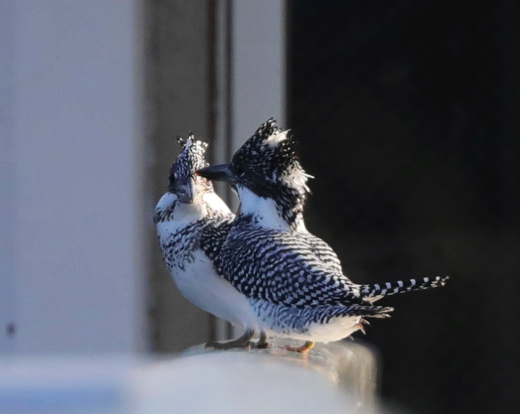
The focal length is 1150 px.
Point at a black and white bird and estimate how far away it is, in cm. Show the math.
Position in the image: (290, 252)
Opposite edges: (236, 152), (339, 339)
Size in pixels = √((339 - 236)² + (339 - 152)²) = 213 px
True size ≈ 27.5 cm
Depth = focal length × true size / size in pixels = 1150 × 27.5 / 213 = 148.5 cm
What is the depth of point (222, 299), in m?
1.525
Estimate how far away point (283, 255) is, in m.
1.475
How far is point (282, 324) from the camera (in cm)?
145.8
